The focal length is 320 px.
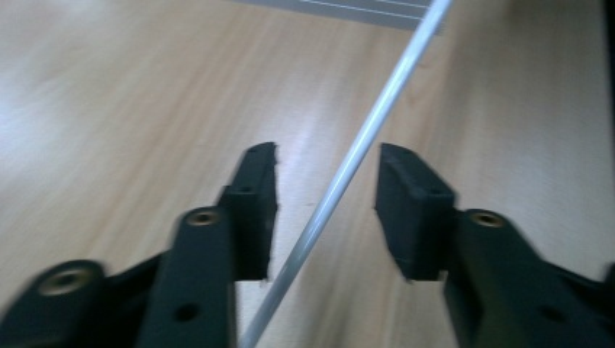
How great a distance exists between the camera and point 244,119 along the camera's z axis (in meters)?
0.183

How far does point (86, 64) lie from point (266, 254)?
21.6 centimetres

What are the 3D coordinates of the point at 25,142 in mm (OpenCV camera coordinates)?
(-169, -19, 187)

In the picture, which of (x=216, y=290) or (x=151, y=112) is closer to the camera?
(x=216, y=290)

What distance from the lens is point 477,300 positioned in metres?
0.065

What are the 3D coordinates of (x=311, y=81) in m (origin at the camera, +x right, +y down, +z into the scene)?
(0.002, -0.056, 0.191)

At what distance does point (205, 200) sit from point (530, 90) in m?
0.188

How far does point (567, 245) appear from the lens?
13.8 centimetres

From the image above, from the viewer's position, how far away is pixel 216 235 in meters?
0.069

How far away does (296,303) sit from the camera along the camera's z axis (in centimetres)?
13.6

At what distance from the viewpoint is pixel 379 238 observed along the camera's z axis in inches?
5.75

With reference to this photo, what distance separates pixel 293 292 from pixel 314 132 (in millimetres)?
84

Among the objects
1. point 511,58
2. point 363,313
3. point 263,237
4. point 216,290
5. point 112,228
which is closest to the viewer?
point 216,290

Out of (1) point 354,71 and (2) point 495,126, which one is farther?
(1) point 354,71

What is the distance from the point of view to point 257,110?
0.185 meters

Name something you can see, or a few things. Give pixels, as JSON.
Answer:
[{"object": "white stick", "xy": [348, 170]}]

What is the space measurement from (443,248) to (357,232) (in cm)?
7.1

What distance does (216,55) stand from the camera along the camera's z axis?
208 mm
